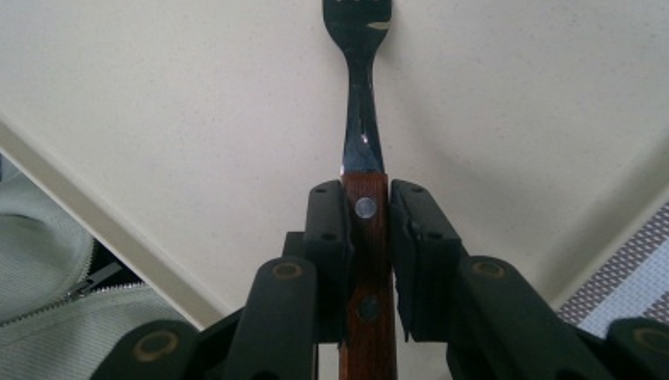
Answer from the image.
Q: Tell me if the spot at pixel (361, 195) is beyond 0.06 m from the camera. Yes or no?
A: yes
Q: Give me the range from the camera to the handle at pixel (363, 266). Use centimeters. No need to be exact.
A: Depth: 9 cm.
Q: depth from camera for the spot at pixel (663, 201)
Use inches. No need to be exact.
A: Around 4 in.
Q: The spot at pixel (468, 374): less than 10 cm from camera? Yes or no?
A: yes
